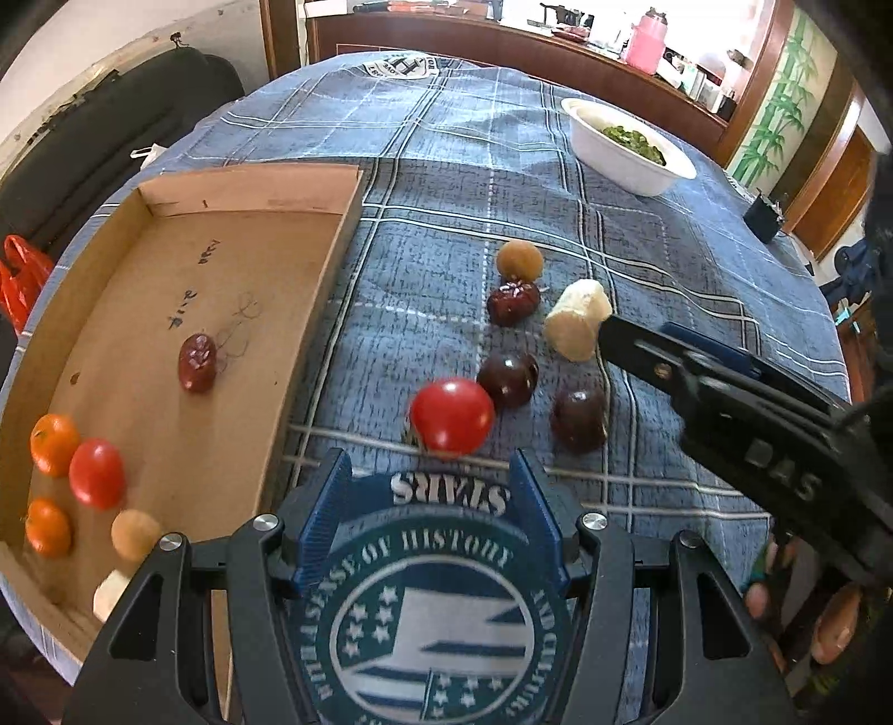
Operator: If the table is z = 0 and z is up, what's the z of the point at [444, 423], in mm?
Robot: 22
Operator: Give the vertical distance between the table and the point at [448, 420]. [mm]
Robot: 23
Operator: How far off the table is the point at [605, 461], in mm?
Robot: 0
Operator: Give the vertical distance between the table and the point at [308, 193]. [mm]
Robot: 15
